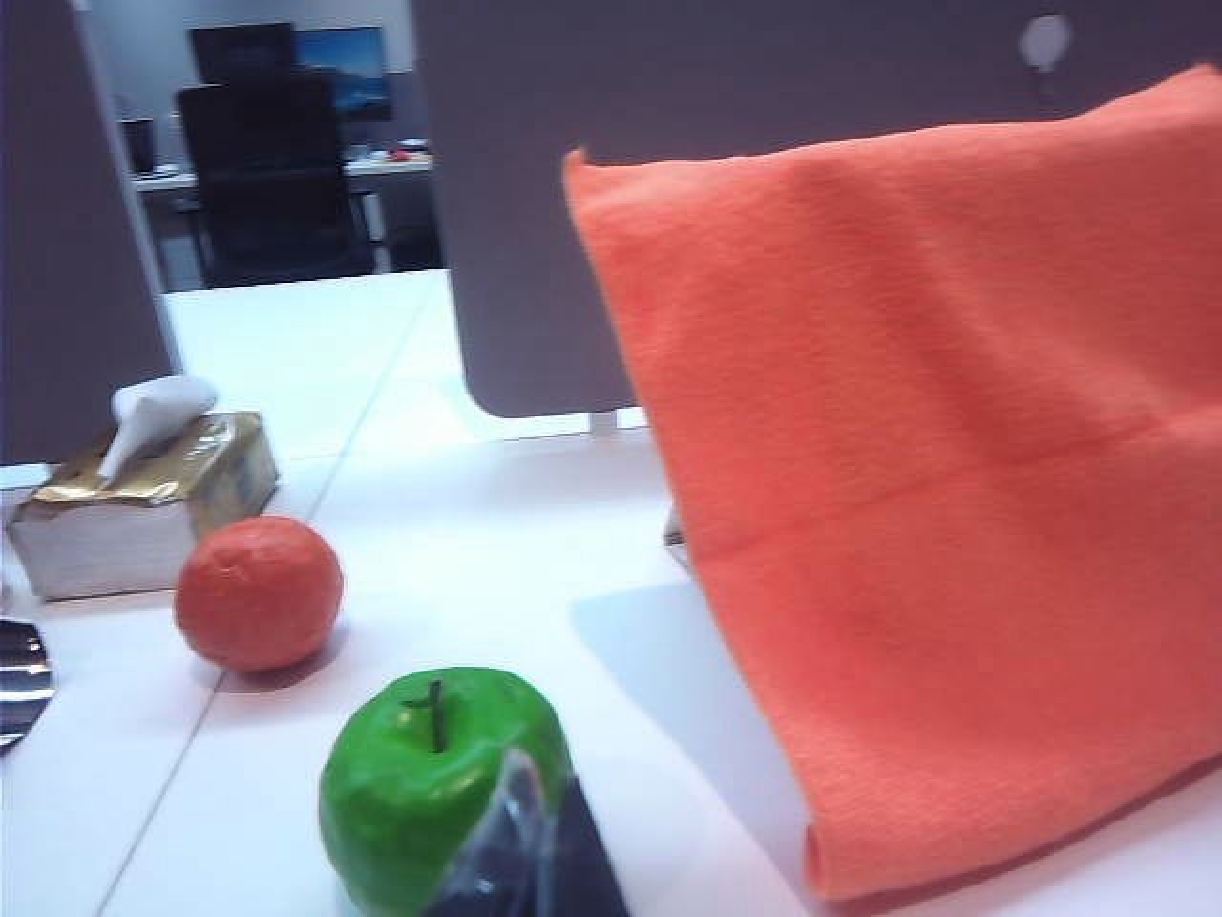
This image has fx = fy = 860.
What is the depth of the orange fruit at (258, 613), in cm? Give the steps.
Physical span ≈ 7.0 cm
Edges: (258, 516), (258, 669)
Span in the image = 669 − 516 = 153 px
Depth = focal length × physical span / span in the image = 860 × 7.0 / 153 = 39.3 cm
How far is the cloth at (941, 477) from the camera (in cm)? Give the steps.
Physical span ≈ 24.2 cm
Edges: (894, 135), (995, 862)
Span in the image = √((995 − 894)² + (862 − 135)²) = 734 px
Depth = focal length × physical span / span in the image = 860 × 24.2 / 734 = 28.4 cm
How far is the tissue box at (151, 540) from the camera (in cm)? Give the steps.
Physical span ≈ 7.6 cm
Edges: (134, 459), (161, 586)
Span in the image = √((161 − 134)² + (586 − 459)²) = 130 px
Depth = focal length × physical span / span in the image = 860 × 7.6 / 130 = 50.3 cm
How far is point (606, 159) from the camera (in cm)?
58.1
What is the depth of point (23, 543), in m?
0.48
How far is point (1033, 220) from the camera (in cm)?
30.7
